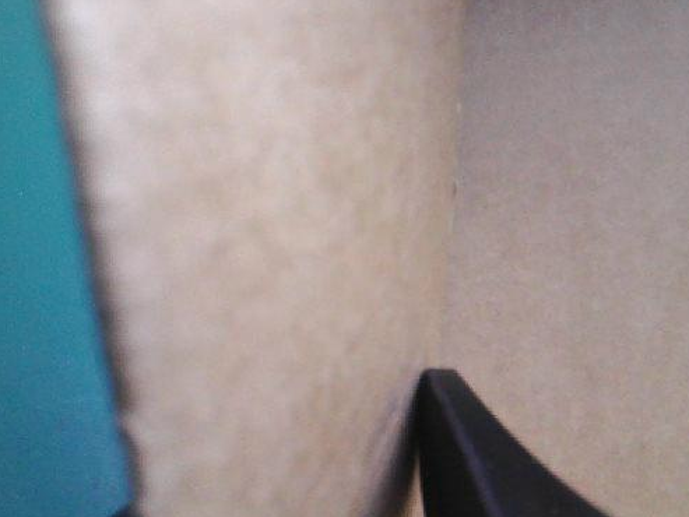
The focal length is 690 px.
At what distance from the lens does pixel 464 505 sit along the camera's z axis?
87mm

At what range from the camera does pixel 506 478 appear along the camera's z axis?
0.272 feet

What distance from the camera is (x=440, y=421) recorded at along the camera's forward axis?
101 mm

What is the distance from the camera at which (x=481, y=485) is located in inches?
3.21

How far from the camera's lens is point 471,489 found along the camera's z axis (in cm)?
8.4

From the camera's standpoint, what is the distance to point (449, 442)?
0.311 ft

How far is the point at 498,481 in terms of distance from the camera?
0.082 metres
